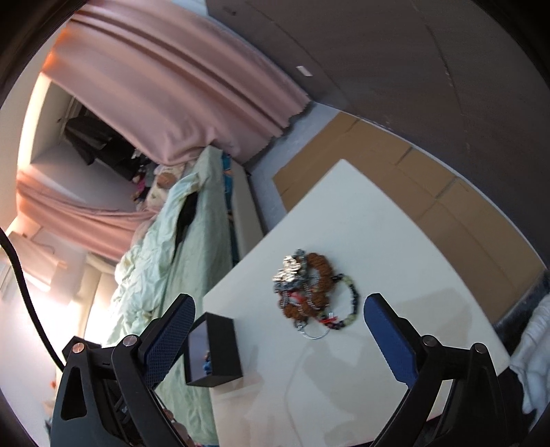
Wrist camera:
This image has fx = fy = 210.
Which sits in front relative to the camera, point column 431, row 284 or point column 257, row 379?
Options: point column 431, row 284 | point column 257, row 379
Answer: point column 431, row 284
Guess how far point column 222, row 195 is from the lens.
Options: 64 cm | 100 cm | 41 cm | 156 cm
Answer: 100 cm
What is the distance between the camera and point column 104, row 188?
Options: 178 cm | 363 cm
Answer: 178 cm
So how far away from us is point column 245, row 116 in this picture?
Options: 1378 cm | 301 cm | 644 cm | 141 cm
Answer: 141 cm
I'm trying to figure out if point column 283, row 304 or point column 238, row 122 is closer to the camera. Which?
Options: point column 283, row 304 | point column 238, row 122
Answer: point column 283, row 304
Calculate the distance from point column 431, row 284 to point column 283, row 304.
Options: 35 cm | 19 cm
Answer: 19 cm
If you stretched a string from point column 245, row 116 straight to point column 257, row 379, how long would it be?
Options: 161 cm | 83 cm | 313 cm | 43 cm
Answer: 161 cm
